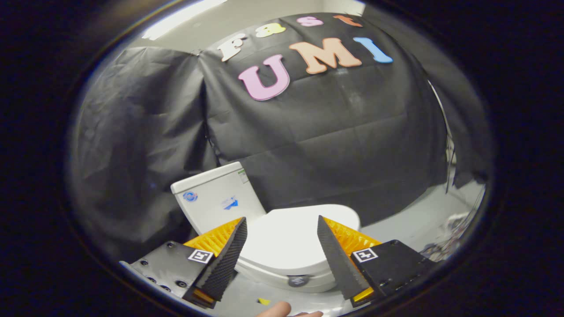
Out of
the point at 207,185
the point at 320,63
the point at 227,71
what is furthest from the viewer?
the point at 227,71

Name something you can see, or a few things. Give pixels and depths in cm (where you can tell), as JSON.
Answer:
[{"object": "pale grey floor", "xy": [410, 224]}, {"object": "white toilet", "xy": [282, 255]}, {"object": "tiny yellow scrap", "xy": [264, 301]}, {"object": "toilet lid", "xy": [286, 237]}, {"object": "white tank", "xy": [218, 197], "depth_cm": 49.7}]

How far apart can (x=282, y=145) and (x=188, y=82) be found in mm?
896

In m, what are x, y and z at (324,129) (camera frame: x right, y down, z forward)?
(0.186, -0.197, 0.670)

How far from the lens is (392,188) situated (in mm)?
627

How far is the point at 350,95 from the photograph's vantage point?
58.7cm

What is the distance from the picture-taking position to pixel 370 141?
61.4 centimetres

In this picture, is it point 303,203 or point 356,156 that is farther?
point 303,203

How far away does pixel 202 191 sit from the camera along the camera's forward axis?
17.95 inches

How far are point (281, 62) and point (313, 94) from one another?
30.0 centimetres

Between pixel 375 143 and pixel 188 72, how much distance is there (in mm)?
1401

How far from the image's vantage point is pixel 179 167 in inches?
24.04

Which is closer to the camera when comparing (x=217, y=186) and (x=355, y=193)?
(x=217, y=186)

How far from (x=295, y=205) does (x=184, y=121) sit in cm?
89.4

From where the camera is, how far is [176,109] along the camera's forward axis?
2.118 feet

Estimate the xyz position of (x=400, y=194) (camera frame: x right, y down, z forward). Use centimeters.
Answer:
(66.2, 19.9, 62.1)

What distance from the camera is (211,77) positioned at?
78.2 centimetres

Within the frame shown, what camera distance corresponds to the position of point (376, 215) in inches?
26.90
